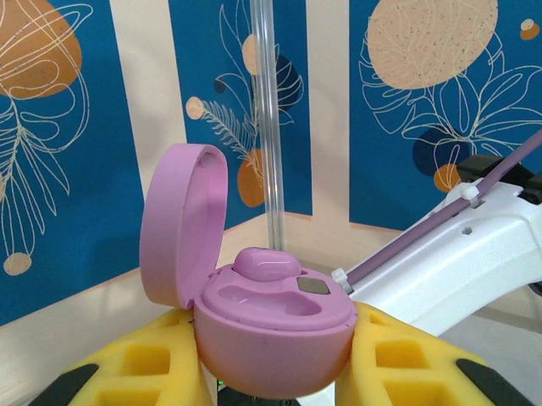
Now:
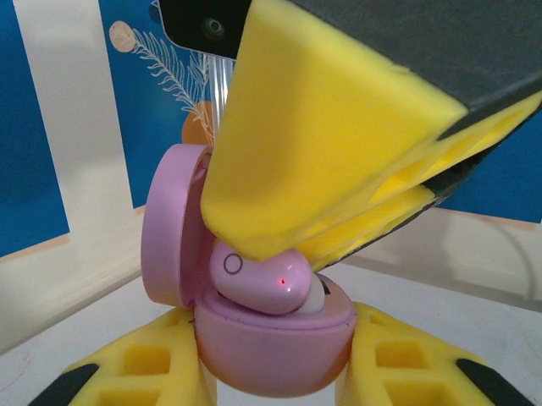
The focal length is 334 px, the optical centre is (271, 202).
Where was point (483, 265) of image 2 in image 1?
[507, 293]
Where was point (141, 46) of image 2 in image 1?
[207, 113]
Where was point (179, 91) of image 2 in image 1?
[236, 144]
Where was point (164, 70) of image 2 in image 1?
[224, 129]
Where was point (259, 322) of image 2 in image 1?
moved
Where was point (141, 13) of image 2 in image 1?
[208, 88]
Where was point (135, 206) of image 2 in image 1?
hidden
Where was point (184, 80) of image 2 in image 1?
[239, 134]
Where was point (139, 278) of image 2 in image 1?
hidden
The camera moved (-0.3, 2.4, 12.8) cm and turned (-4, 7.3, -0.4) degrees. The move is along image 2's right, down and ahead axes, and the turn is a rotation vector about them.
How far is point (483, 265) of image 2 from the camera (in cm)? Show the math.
Same point in image 1: (507, 293)
Lens distortion: small
Without the rotation = (507, 293) rotated by (4, -7.3, 0.4) degrees = (445, 264)
Disparity in x = 445 − 483 = -38 px
Pixels from centre = 445 − 271 = 174 px
Depth = (focal length × move right − pixels from centre × move ahead) / disparity = (334 × (-0.3) − 174 × 12.8) / (-38) = (-100.2 − 2227.2) / (-38) = -2327.4 / (-38) = 61.2 cm
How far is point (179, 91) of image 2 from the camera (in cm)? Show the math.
Same point in image 1: (236, 144)
Lens distortion: small
Without the rotation = (236, 144) rotated by (4, -7.3, 0.4) degrees = (192, 118)
Disparity in y = 118 − 91 = 27 px
Pixels from centre = 118 − 202 = -84 px
Depth = (focal length × move down − pixels from centre × move ahead) / disparity = (334 × 2.4 − (-84) × 12.8) / 27 = (801.6 − (-1075.2)) / 27 = 1876.8 / 27 = 69.5 cm
